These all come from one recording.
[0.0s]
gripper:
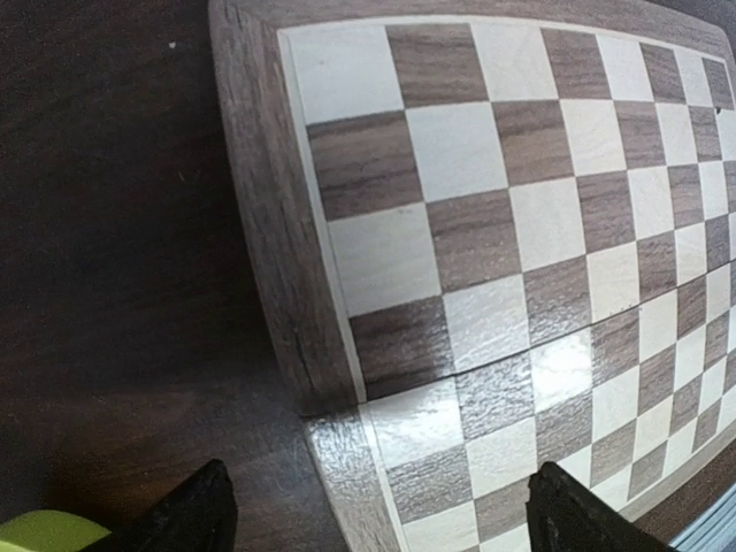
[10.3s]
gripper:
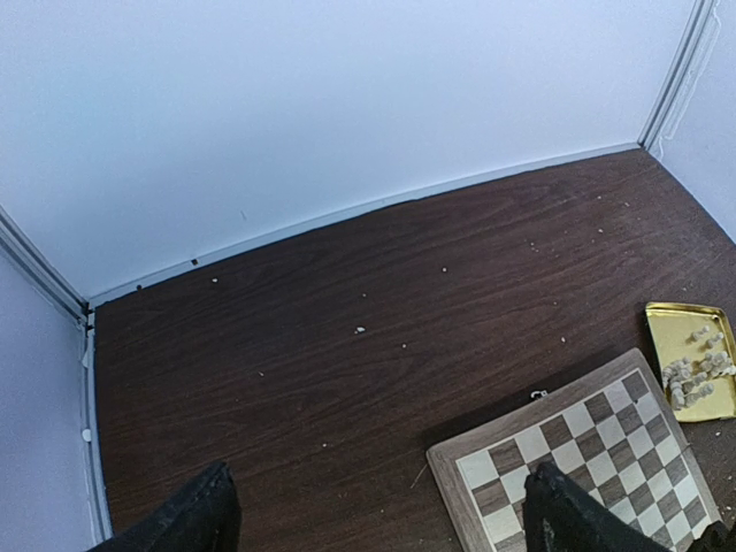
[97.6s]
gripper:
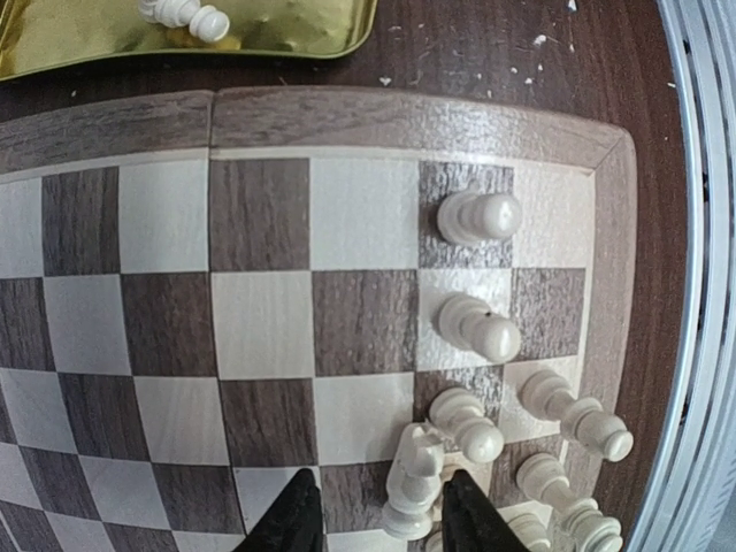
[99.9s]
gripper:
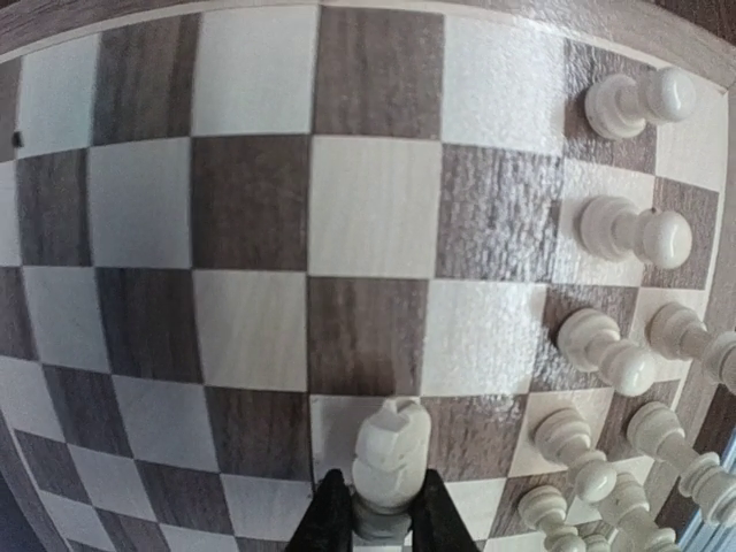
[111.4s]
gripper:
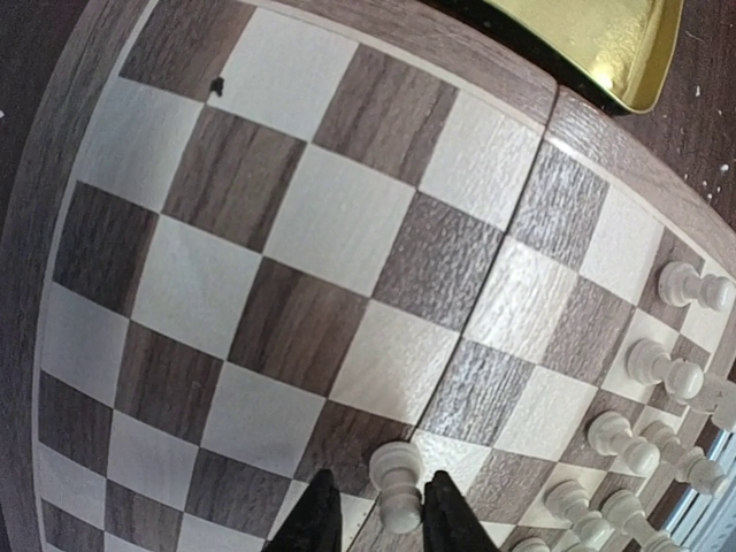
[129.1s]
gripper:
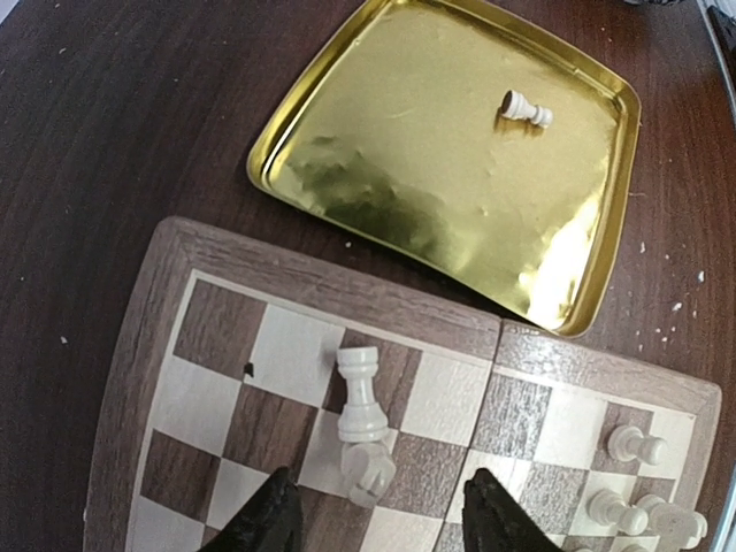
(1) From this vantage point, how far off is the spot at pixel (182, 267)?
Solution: I'd say 5.4 in.
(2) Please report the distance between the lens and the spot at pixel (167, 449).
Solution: Its depth is about 4.9 in.
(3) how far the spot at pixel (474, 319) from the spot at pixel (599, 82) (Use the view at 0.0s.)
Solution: Somewhere around 4.3 in.
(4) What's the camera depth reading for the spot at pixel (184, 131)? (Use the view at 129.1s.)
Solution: That's 7.1 in.
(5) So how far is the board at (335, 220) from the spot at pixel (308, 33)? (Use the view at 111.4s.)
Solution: My estimate is 2.0 in.
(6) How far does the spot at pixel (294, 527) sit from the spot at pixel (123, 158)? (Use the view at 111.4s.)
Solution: Looks like 3.9 in.
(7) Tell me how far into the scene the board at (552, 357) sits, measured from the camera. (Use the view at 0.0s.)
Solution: It's 5.3 in away.
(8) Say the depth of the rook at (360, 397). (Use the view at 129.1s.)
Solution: 4.9 in from the camera.
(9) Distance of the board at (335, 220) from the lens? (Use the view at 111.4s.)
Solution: Its depth is about 3.8 in.
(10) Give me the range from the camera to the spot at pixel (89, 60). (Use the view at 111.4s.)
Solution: Depth: 3.0 in.
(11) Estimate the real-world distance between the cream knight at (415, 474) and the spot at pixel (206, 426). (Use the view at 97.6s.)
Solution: They're about 2.5 in apart.
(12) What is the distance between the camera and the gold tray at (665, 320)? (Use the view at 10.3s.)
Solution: Depth: 17.8 in.
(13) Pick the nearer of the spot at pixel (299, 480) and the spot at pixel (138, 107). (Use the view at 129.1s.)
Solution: The nearer one is the spot at pixel (299, 480).
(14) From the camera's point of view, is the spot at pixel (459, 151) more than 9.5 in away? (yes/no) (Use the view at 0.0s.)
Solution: No.
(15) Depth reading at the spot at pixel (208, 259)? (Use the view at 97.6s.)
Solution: Depth: 3.9 in.
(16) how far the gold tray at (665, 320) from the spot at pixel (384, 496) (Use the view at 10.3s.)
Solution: About 17.6 in.
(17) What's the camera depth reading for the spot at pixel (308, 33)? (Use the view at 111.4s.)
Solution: The depth is 3.4 in.
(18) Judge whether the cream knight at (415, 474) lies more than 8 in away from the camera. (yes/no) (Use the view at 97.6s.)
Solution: No.
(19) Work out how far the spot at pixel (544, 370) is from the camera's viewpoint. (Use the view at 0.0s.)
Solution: The camera is 5.3 in from the spot at pixel (544, 370).
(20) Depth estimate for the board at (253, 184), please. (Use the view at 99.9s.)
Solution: The board at (253, 184) sits about 3.1 in away.
